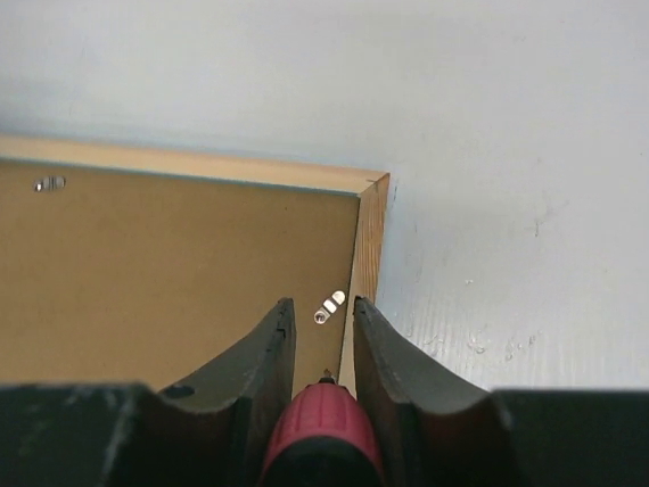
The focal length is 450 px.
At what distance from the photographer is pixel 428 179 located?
27.6 centimetres

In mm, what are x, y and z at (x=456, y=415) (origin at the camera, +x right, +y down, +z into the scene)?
(13, 17, 42)

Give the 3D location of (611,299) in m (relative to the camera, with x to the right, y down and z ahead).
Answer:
(0.169, 0.033, 0.256)

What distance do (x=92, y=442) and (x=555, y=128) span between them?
0.992 feet

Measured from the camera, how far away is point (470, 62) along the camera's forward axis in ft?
0.934

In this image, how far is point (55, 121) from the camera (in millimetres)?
306

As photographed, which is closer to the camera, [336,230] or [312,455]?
[312,455]

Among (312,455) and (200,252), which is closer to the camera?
(312,455)

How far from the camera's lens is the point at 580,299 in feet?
0.844

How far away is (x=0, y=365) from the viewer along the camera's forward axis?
0.277 meters

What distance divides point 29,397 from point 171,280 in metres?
0.251

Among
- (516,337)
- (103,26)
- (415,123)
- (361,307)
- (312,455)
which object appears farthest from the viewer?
(103,26)

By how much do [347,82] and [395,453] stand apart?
26.3 centimetres

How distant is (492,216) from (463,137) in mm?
53

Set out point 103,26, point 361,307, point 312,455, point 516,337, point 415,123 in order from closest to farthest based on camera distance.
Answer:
point 312,455
point 361,307
point 516,337
point 415,123
point 103,26

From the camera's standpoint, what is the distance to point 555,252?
0.263m

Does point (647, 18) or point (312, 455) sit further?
point (647, 18)

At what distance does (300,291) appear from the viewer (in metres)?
0.267

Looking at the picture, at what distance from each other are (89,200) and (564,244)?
0.298 metres

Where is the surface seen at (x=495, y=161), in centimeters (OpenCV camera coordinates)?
(10.6, -5.1, 27.4)

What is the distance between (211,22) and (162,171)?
0.364 ft

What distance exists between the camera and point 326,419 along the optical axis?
0.084m

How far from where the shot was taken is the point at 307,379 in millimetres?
259
